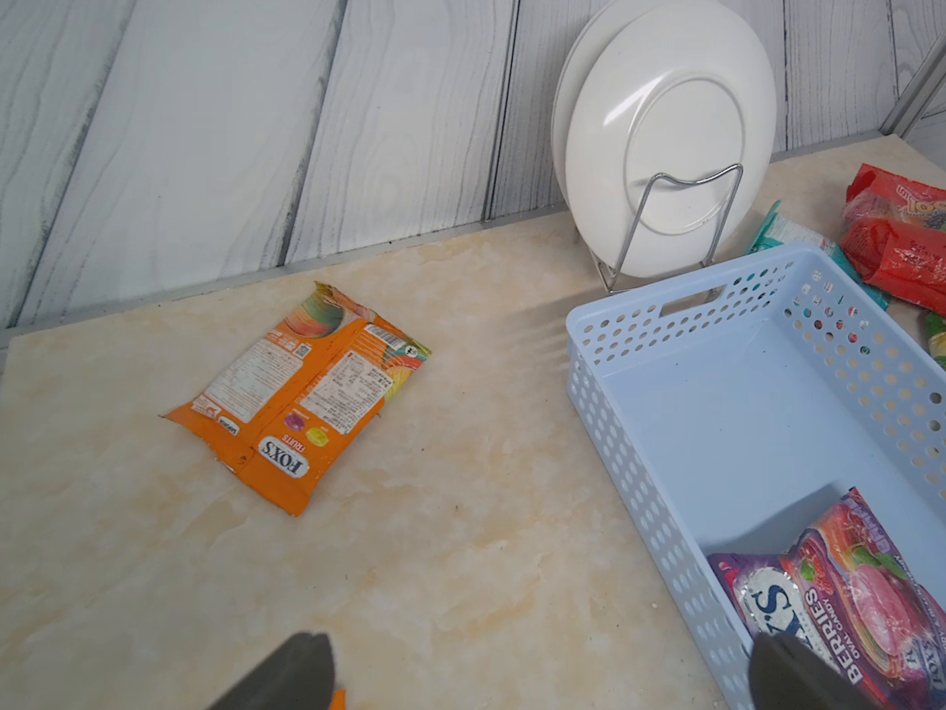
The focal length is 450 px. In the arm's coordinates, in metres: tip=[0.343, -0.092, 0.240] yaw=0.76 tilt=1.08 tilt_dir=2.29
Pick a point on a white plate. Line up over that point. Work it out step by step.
White plate: pixel (675, 108)
Where the gripper would land: (503, 696)
Error right in the image ≈ 0.119 m
Error up in the image ≈ 0.346 m
Image right, in the arm's axes = (cos(yaw), sin(yaw)) = (cos(0.76), sin(0.76)) = (0.725, 0.689)
Image up, in the arm's axes = (-sin(yaw), cos(yaw)) = (-0.689, 0.725)
Move = error right × image right + error up × image up = 0.119 × (0.725, 0.689) + 0.346 × (-0.689, 0.725) = (-0.152, 0.333) m
Goal = tip + move = (0.343, -0.092) + (-0.152, 0.333) = (0.191, 0.241) m
Length of the move = √((-0.152)² + 0.333²) = 0.366 m
Lined up to begin with (within 0.02 m)? 0.366 ≥ 0.02, so no
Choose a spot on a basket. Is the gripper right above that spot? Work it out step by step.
Basket: pixel (756, 394)
Where the gripper would land: (503, 696)
Error right in the image ≈ 0.222 m
Error up in the image ≈ 0.213 m
Image right, in the arm's axes = (cos(yaw), sin(yaw)) = (cos(0.76), sin(0.76)) = (0.725, 0.689)
Image up, in the arm's axes = (-sin(yaw), cos(yaw)) = (-0.689, 0.725)
Move = error right × image right + error up × image up = 0.222 × (0.725, 0.689) + 0.213 × (-0.689, 0.725) = (0.014, 0.307) m
Goal = tip + move = (0.343, -0.092) + (0.014, 0.307) = (0.357, 0.215) m
Length of the move = √(0.014² + 0.307²) = 0.307 m
Lined up (within 0.02 m)? 0.307 ≥ 0.02, so no
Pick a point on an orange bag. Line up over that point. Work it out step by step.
Orange bag: pixel (285, 408)
Where the gripper would land: (503, 696)
Error right in the image ≈ -0.173 m
Error up in the image ≈ 0.175 m
Image right, in the arm's axes = (cos(yaw), sin(yaw)) = (cos(0.76), sin(0.76)) = (0.725, 0.689)
Image up, in the arm's axes = (-sin(yaw), cos(yaw)) = (-0.689, 0.725)
Move = error right × image right + error up × image up = -0.173 × (0.725, 0.689) + 0.175 × (-0.689, 0.725) = (-0.246, 0.008) m
Goal = tip + move = (0.343, -0.092) + (-0.246, 0.008) = (0.097, -0.084) m
Length of the move = √((-0.246)² + 0.008²) = 0.246 m
Lined up to begin with (within 0.02 m)? 0.246 ≥ 0.02, so no
